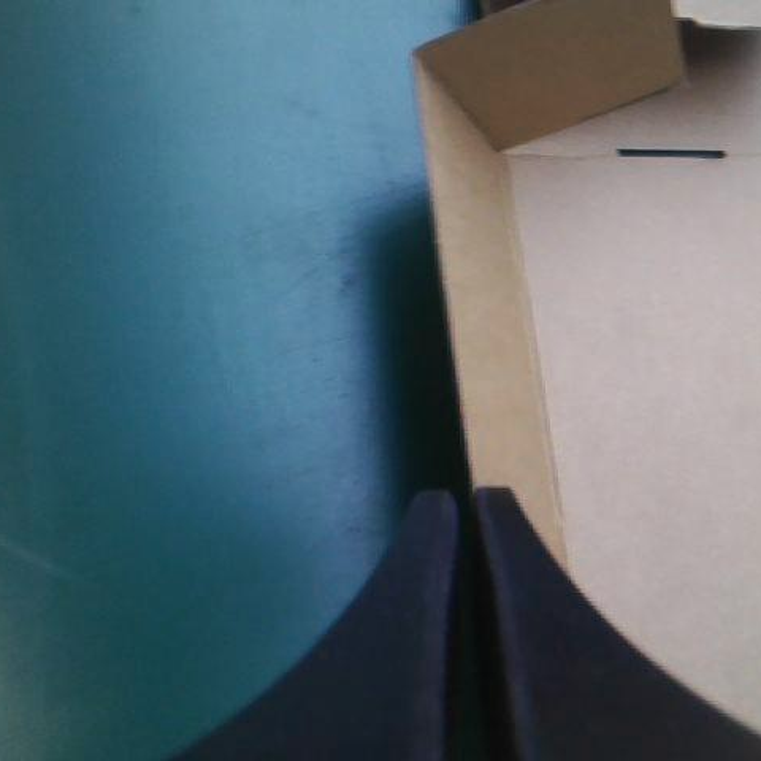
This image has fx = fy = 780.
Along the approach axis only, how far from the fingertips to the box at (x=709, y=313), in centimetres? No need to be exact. 26 centimetres
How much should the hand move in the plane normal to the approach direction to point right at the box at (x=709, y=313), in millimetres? right by 122 millimetres and down by 49 millimetres
